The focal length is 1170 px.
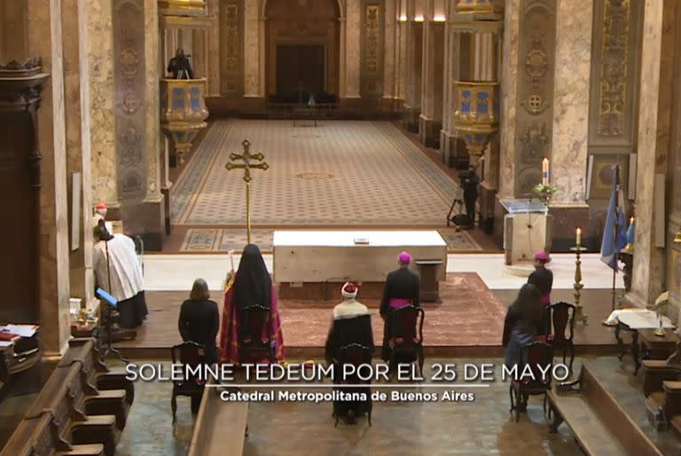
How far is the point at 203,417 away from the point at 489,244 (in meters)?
8.99

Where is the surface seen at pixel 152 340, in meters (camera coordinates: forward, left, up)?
(11.80, 1.91, -1.13)

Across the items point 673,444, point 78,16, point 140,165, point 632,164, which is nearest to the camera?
point 673,444

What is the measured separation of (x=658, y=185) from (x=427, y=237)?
2814 mm

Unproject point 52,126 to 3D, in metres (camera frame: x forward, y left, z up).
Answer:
(9.65, 2.38, 0.84)

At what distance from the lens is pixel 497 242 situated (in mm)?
16781

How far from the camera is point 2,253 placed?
31.4 ft

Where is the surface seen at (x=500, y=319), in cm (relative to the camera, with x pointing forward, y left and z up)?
(1263, -173, -99)

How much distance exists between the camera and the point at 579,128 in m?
16.1

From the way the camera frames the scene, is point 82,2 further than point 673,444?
Yes

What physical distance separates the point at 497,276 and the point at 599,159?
108 inches

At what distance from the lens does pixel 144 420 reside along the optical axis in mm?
9867

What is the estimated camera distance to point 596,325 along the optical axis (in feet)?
41.1

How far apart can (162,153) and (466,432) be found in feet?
29.1

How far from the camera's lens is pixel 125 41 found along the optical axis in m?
15.3

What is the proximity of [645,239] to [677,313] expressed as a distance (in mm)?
1087

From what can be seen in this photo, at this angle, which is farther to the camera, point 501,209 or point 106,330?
point 501,209

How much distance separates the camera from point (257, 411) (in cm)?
1007

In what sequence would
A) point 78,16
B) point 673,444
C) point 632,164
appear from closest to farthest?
point 673,444
point 78,16
point 632,164

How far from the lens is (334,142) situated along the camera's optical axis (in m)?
28.7

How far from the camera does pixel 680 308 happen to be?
36.1ft

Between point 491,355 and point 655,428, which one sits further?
point 491,355

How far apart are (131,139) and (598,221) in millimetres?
6558
